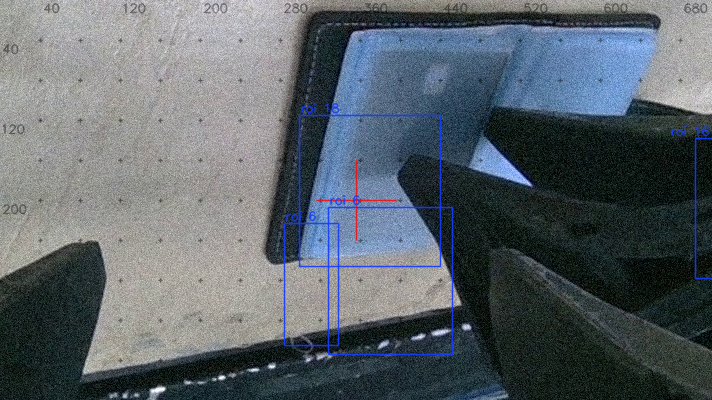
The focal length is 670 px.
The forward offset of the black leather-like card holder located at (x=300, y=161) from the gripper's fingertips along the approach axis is 69 mm.
